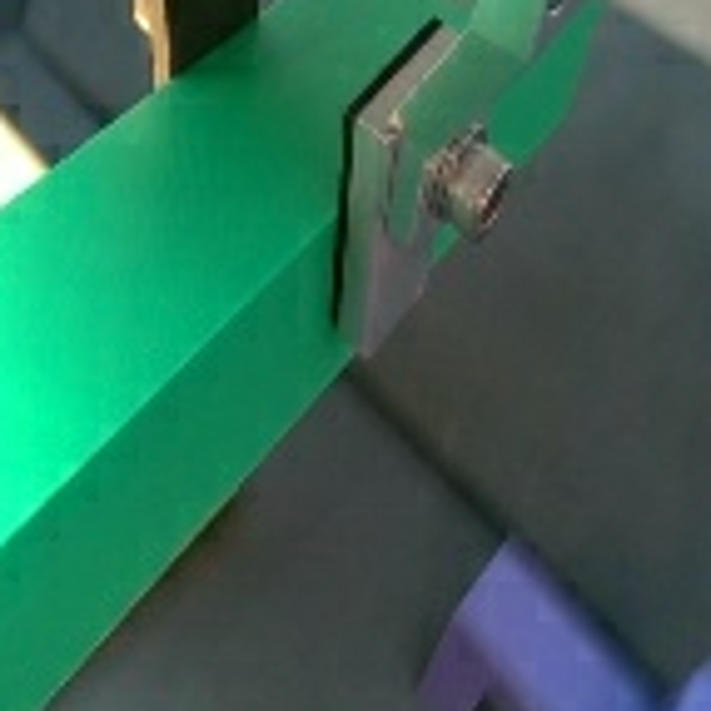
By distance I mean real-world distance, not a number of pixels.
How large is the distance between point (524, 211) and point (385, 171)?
0.832ft

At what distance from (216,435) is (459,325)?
259 mm

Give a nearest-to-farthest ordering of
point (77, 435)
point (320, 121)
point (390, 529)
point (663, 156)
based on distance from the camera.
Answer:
point (77, 435) → point (320, 121) → point (663, 156) → point (390, 529)

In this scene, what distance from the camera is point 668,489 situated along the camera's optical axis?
0.34 m

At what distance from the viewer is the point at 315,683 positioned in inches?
12.92

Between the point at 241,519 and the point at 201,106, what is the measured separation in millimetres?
231

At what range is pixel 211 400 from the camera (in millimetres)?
122

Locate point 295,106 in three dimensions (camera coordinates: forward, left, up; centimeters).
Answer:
(15.0, 1.2, 3.6)

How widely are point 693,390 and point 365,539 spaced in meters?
0.14

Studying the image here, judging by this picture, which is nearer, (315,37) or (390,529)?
(315,37)

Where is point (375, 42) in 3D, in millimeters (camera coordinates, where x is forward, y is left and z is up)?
(164, -4, 49)

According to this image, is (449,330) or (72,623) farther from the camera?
(449,330)

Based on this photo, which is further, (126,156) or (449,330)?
(449,330)

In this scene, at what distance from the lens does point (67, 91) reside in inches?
18.67

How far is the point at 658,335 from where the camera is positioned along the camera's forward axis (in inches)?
13.53

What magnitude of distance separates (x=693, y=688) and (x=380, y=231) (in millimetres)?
175

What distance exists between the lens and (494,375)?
0.37m

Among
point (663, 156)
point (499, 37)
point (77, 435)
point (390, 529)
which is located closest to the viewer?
point (77, 435)

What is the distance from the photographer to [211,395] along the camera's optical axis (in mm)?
122

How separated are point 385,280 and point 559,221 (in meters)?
0.23

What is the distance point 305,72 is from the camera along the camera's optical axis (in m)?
0.16

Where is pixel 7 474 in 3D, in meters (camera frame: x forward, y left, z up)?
(0.097, 0.046, -0.012)

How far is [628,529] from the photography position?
351 millimetres
